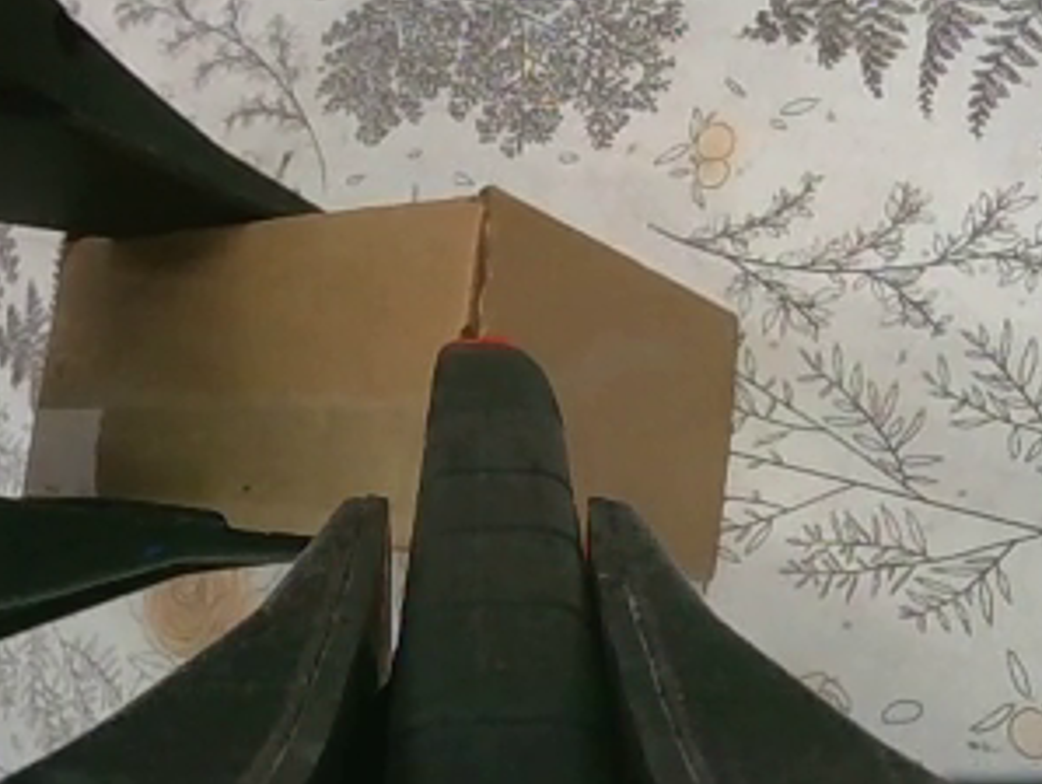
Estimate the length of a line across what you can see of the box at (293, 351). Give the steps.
Physical size ≈ 14.7 cm
Edges: (56, 326), (734, 399)
Size in the image = √((734 - 56)² + (399 - 326)²) = 682 px
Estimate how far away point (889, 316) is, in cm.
29.7
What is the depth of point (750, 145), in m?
0.324
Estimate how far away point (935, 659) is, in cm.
27.6
